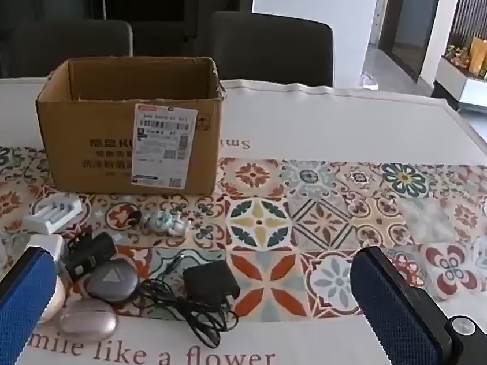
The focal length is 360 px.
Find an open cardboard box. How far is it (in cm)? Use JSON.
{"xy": [134, 129], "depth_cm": 43.6}
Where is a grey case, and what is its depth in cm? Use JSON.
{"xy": [112, 280], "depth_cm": 35.6}
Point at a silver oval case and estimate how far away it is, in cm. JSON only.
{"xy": [88, 319], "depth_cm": 31.3}
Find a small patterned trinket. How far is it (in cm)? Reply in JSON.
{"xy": [163, 222], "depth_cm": 43.6}
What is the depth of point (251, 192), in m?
0.52
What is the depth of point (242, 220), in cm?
47.5
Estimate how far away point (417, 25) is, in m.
3.26
